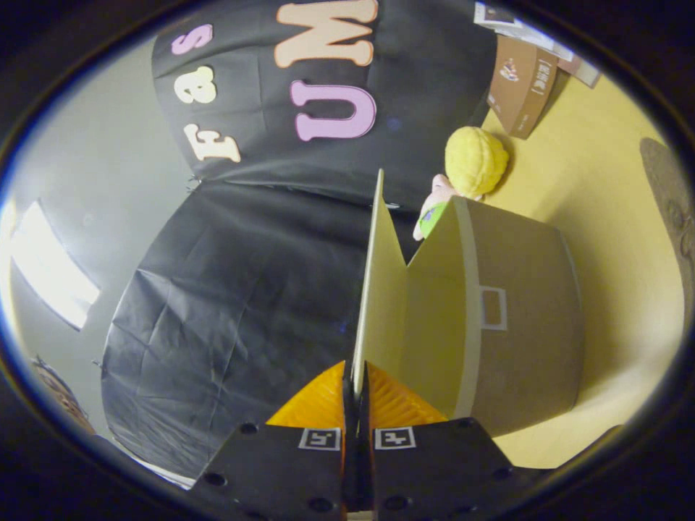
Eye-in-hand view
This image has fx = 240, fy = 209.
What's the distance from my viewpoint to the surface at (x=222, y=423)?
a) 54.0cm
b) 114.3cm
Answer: a
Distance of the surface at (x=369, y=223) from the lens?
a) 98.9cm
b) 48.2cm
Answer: a
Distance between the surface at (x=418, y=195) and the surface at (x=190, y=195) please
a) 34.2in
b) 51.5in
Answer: b
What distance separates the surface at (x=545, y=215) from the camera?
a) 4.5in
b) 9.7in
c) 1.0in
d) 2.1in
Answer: b
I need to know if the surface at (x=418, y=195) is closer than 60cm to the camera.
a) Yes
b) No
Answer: b
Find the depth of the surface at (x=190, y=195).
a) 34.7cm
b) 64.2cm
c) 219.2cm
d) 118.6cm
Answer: d
